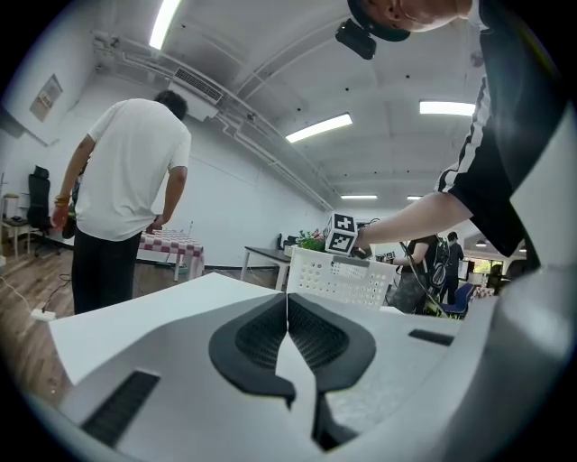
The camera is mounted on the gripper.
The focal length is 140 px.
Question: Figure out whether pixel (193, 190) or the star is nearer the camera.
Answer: no star in this image

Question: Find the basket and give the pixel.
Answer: (338, 279)

